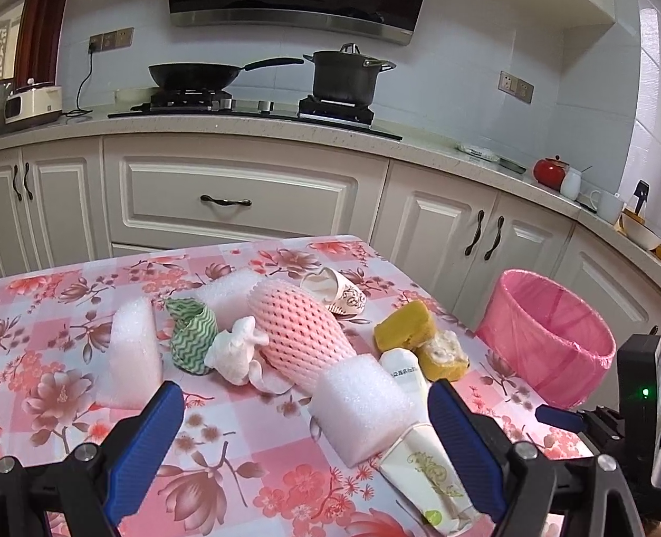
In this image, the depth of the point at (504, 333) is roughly 39.9 cm.
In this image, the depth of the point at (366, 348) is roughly 36.6 cm.
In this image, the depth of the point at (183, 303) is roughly 26.1 cm.
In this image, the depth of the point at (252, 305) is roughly 30.9 cm.
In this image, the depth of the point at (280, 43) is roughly 102.7 cm.
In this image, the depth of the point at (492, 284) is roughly 86.7 cm.
